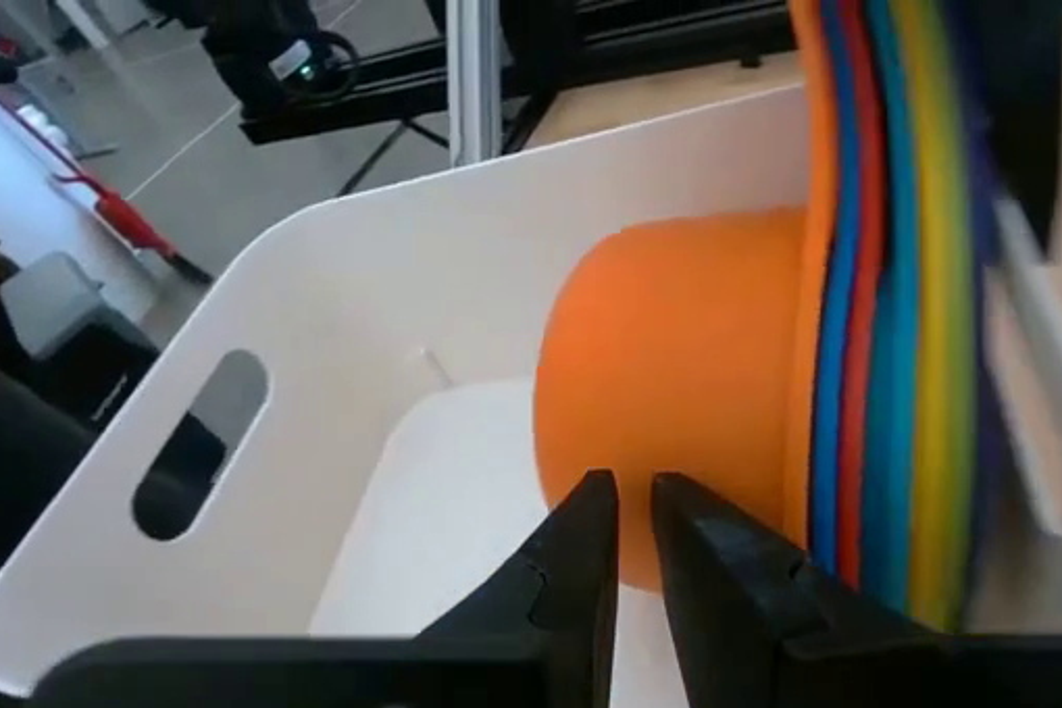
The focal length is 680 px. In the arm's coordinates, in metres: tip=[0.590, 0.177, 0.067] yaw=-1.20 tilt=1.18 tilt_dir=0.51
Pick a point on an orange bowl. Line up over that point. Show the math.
Orange bowl: pixel (694, 396)
Where the gripper would land: (716, 650)
Error right in the picture ≈ 0.011 m (measured parallel to the ground, though from here the point appears left of the landing spot)
Error up in the picture ≈ 0.010 m
Picture right, in the arm's axes = (cos(yaw), sin(yaw)) = (cos(-1.20), sin(-1.20)) = (0.362, -0.932)
Picture up, in the arm's axes = (-sin(yaw), cos(yaw)) = (0.932, 0.362)
Move = error right × picture right + error up × picture up = 0.011 × (0.362, -0.932) + 0.010 × (0.932, 0.362) = (0.013, -0.007) m
Goal = tip + move = (0.590, 0.177) + (0.013, -0.007) = (0.603, 0.170) m
Distance to move = √(0.013² + (-0.007)²) = 0.015 m
Lined up before moving (within 0.02 m)? 0.015 < 0.02, so yes
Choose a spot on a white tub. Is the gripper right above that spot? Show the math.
White tub: pixel (340, 355)
Where the gripper would land: (716, 650)
Error right in the picture ≈ -0.104 m
Error up in the picture ≈ 0.100 m
Picture right, in the arm's axes = (cos(yaw), sin(yaw)) = (cos(-1.20), sin(-1.20)) = (0.362, -0.932)
Picture up, in the arm's axes = (-sin(yaw), cos(yaw)) = (0.932, 0.362)
Move = error right × picture right + error up × picture up = -0.104 × (0.362, -0.932) + 0.100 × (0.932, 0.362) = (0.056, 0.133) m
Goal = tip + move = (0.590, 0.177) + (0.056, 0.133) = (0.646, 0.310) m
Distance to move = √(0.056² + 0.133²) = 0.144 m
Lined up (within 0.02 m)? 0.144 ≥ 0.02, so no
